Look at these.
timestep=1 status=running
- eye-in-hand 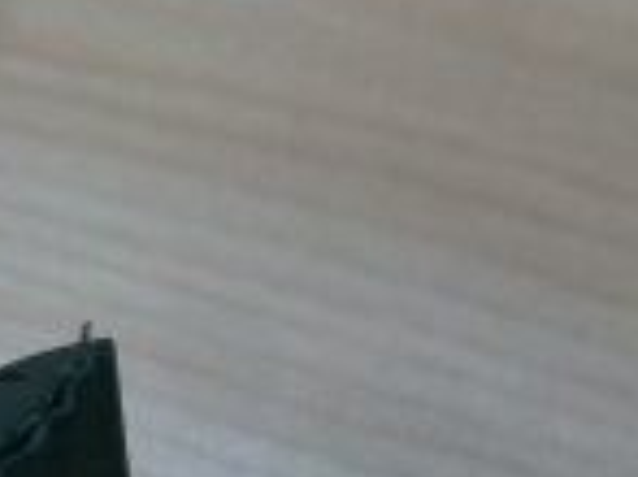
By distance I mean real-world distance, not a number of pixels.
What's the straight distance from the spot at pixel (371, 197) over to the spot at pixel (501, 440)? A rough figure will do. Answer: roughly 0.04 m
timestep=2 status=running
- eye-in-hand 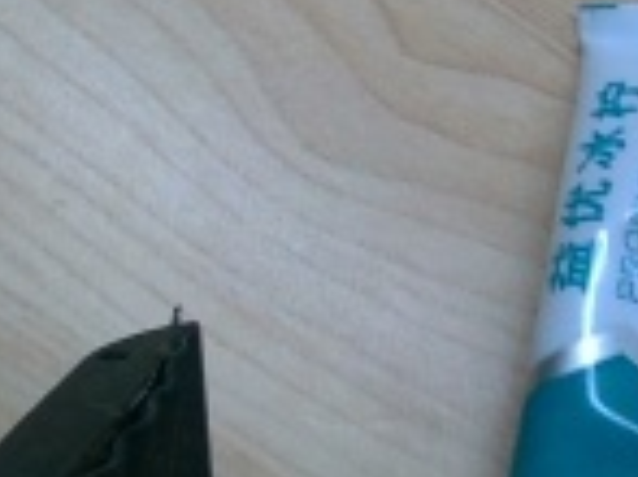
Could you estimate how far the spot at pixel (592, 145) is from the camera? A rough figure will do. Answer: roughly 0.14 m
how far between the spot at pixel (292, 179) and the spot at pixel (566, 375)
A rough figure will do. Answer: roughly 0.06 m
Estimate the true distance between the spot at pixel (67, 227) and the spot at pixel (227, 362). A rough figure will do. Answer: roughly 0.04 m
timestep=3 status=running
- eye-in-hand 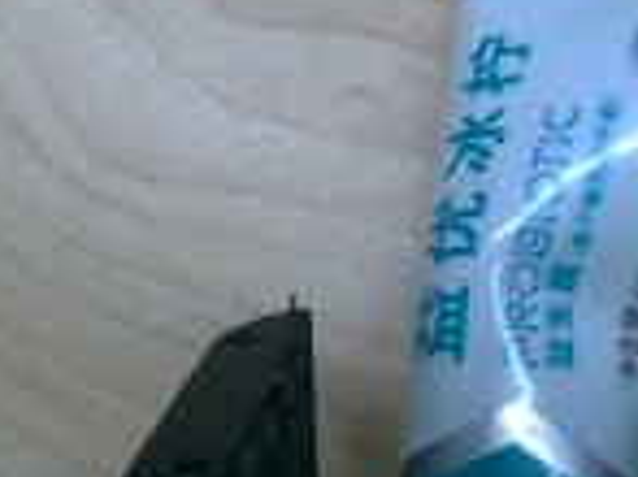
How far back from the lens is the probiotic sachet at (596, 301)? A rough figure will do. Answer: roughly 0.10 m
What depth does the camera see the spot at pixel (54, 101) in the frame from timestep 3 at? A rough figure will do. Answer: roughly 0.13 m
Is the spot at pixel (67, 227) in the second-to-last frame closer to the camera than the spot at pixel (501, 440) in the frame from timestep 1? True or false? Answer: false
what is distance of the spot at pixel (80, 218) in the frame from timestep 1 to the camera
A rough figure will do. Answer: roughly 0.15 m
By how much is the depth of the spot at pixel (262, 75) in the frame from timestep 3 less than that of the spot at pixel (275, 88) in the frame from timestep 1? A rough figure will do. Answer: 0.04 m
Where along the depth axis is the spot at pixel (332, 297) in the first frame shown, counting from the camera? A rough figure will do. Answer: roughly 0.14 m
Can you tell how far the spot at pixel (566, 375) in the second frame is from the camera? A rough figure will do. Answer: roughly 0.13 m
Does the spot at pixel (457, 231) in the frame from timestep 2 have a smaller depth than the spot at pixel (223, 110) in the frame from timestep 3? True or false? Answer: false
